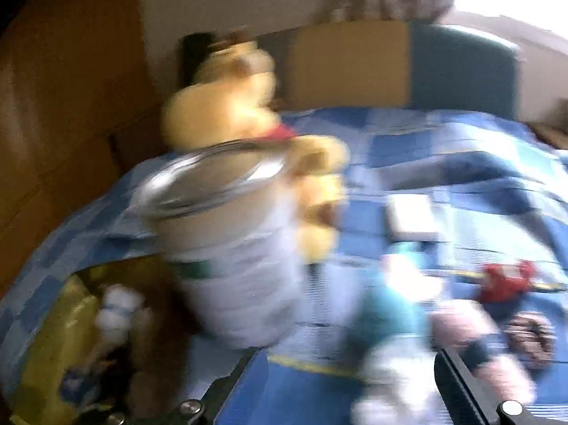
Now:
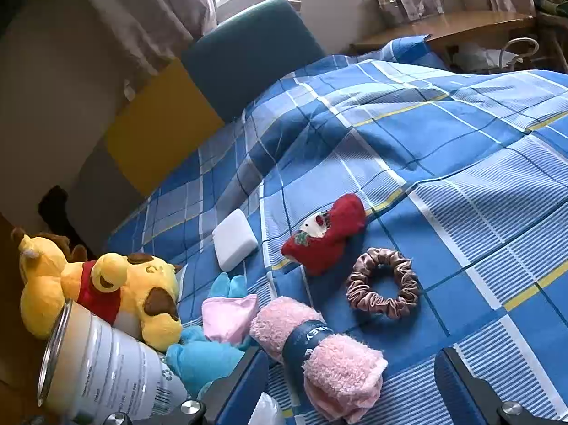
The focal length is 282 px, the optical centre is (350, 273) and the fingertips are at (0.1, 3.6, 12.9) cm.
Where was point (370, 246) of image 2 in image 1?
[532, 309]
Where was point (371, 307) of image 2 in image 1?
[526, 351]
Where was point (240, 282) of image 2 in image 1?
[420, 260]
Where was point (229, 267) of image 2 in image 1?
[402, 236]
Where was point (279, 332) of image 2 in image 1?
[472, 328]
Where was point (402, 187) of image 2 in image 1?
[560, 284]
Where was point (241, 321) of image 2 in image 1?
[428, 296]
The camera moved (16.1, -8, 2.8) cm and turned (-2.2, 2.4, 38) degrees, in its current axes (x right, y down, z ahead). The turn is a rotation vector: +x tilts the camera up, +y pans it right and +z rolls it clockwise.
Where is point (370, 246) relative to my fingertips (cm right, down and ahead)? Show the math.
Match in image 1: (532, 309)
Lens distortion: too large to triangulate
Estimated depth ≈ 26.6 cm
Right of the camera = (x − centre x) × depth / focal length = (370 − 350) × 26.6 / 282 = 1.9 cm
Down from the camera = (y − centre y) × depth / focal length = (246 − 273) × 26.6 / 282 = -2.5 cm
Offset = (right, down, depth) − fingertips = (1.9, -2.5, 26.6) − (0.1, 3.6, 12.9) = (1.8, -6.1, 13.7) cm
Between the fingers? no
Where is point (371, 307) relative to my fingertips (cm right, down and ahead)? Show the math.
Match in image 1: (526, 351)
Lens distortion: too large to triangulate
Estimated depth ≈ 20.7 cm
Right of the camera = (x − centre x) × depth / focal length = (371 − 350) × 20.7 / 282 = 1.5 cm
Down from the camera = (y − centre y) × depth / focal length = (307 − 273) × 20.7 / 282 = 2.5 cm
Offset = (right, down, depth) − fingertips = (1.5, 2.5, 20.7) − (0.1, 3.6, 12.9) = (1.4, -1.1, 7.8) cm
Between the fingers? no
